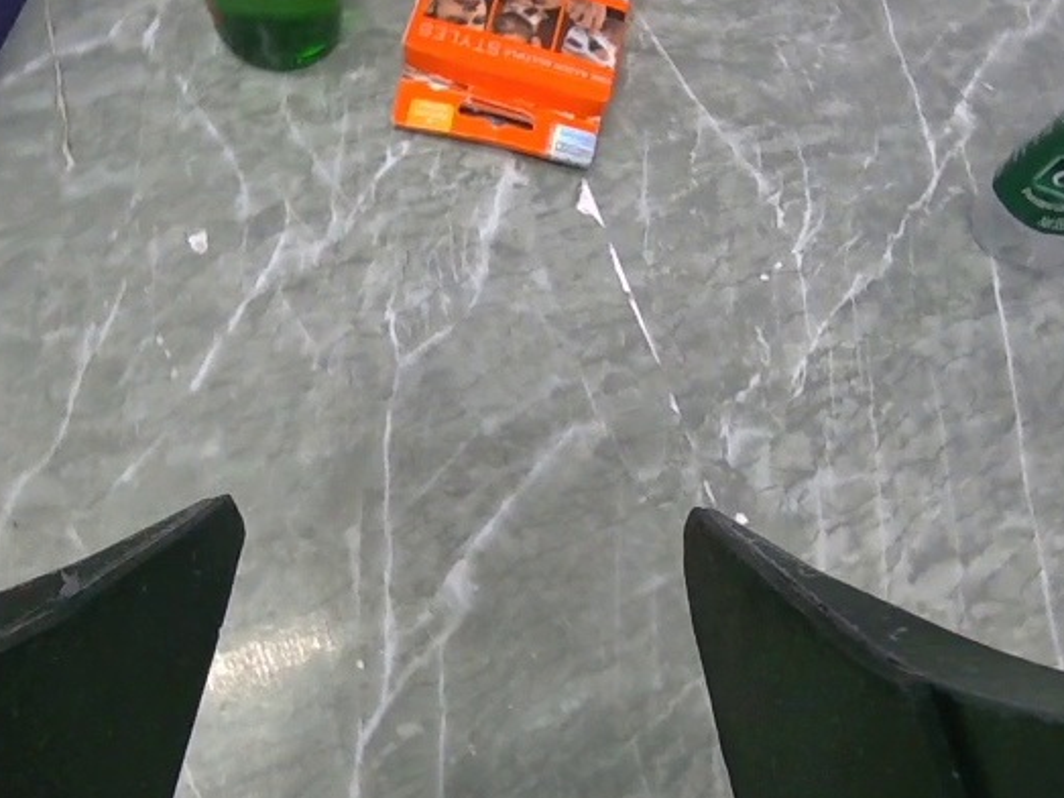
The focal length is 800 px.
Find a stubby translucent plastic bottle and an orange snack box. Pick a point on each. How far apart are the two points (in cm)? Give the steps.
Stubby translucent plastic bottle: pixel (1058, 198), depth ≈ 35.3 cm
Orange snack box: pixel (517, 29), depth ≈ 37.6 cm
Difference across the image ≈ 25.7 cm
Depth difference = 37.6 − 35.3 = 2.3 cm
Distance = √(difference across the image² + depth difference²) = √(25.7² + 2.3²) = 25.8 cm
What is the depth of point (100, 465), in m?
0.302
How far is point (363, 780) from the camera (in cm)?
27.8
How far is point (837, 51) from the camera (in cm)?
43.9
